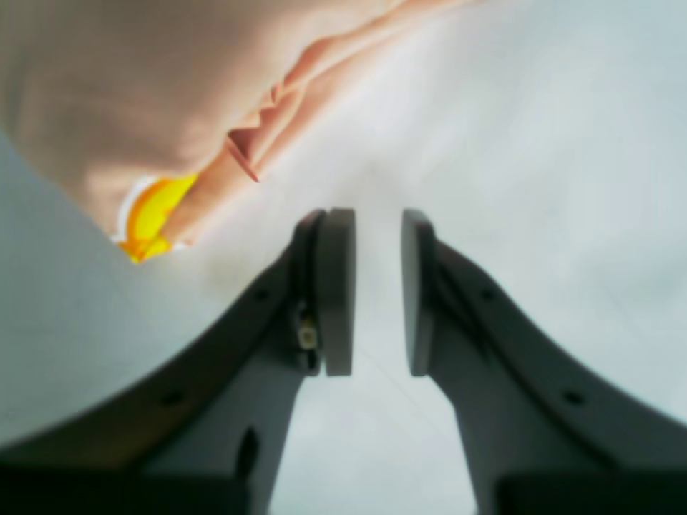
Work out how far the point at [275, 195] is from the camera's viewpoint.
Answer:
182 mm
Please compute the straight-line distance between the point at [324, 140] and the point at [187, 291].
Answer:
93 mm
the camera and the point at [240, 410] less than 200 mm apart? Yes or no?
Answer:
Yes
